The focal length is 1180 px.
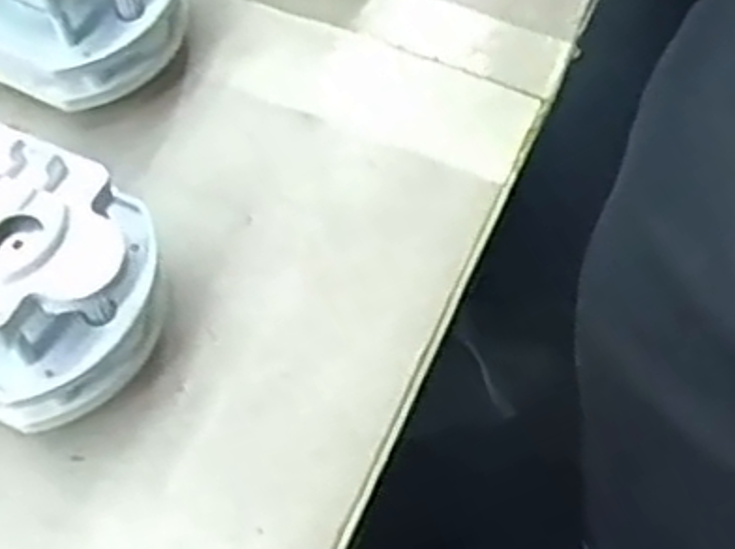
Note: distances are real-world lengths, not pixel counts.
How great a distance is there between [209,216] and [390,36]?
0.08m

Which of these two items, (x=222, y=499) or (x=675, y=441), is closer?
(x=222, y=499)

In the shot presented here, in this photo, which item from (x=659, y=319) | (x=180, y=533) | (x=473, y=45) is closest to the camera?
(x=180, y=533)

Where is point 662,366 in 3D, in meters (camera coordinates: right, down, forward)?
(0.075, 0.023, 0.301)

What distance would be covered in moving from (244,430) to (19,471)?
52 mm

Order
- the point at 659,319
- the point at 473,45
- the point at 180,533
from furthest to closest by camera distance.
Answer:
the point at 473,45
the point at 659,319
the point at 180,533

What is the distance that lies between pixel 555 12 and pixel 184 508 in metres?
0.18

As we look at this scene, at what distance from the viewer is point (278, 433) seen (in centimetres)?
28.2

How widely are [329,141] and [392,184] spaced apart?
23mm

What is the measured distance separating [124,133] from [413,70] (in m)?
0.08

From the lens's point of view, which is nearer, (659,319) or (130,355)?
(130,355)

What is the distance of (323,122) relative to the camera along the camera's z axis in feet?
1.07

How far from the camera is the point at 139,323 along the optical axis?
271 mm

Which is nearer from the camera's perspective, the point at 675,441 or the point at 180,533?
the point at 180,533

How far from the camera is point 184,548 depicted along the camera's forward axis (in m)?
0.27

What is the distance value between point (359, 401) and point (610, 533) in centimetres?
12.4

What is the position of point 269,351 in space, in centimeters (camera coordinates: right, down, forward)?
(-2.4, 1.9, 29.2)

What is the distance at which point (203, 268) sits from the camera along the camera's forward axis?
0.30 m

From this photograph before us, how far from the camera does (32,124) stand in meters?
0.32

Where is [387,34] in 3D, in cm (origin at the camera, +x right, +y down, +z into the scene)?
(0.6, -7.0, 34.1)

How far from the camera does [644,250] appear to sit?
1.016 feet

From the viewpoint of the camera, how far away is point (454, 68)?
0.34 m

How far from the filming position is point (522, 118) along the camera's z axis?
0.33 metres
